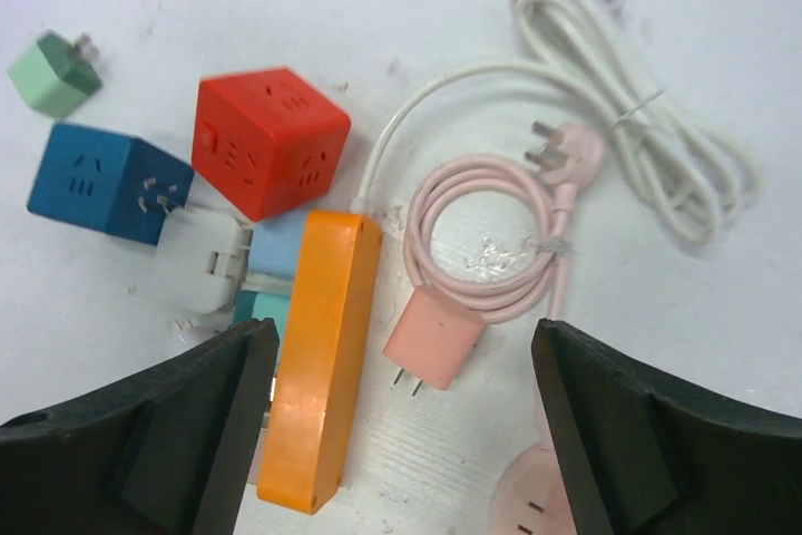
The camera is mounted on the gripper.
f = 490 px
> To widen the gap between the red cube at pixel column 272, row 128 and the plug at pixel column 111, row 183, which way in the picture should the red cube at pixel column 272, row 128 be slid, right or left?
Right
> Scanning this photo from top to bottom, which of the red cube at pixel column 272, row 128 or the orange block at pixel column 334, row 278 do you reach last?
The orange block
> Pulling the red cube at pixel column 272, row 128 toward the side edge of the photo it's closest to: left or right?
Left
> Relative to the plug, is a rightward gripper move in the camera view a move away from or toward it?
Away from
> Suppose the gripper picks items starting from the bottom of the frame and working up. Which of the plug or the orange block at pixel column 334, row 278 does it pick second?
The plug
